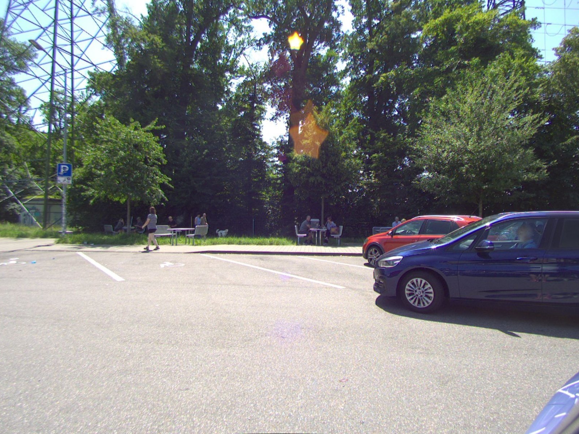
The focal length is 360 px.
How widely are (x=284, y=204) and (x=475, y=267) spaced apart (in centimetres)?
2035

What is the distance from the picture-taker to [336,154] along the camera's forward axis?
1828 centimetres

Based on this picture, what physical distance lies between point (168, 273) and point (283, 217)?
18.5 metres

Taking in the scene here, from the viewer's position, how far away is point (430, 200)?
24146 millimetres

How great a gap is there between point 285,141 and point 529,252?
2554 centimetres

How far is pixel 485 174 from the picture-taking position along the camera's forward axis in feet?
59.3

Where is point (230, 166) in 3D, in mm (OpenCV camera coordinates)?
(-4878, -4023, 29427)

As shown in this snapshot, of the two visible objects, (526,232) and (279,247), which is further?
(279,247)

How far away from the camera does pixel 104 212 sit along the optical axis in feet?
97.0

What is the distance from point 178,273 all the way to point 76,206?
2486cm

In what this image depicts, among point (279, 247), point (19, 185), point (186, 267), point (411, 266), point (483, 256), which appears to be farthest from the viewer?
point (19, 185)

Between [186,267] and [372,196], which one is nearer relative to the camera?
[186,267]

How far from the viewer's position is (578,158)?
19.7 meters

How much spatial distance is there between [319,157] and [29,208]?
3464cm

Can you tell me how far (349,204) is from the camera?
25.8 m

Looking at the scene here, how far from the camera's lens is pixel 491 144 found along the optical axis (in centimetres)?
1618

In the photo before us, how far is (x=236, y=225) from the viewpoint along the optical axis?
29.9 meters

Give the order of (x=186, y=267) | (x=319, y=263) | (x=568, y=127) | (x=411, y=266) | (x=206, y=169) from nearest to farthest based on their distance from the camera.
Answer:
(x=411, y=266)
(x=186, y=267)
(x=319, y=263)
(x=568, y=127)
(x=206, y=169)

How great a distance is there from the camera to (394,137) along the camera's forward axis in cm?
2485

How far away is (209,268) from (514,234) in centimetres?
713

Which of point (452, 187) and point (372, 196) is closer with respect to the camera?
point (452, 187)

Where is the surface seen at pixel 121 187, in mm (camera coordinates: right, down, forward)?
(-8412, -1422, 17702)

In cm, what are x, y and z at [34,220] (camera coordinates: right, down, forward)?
(-2292, 26, 3176)
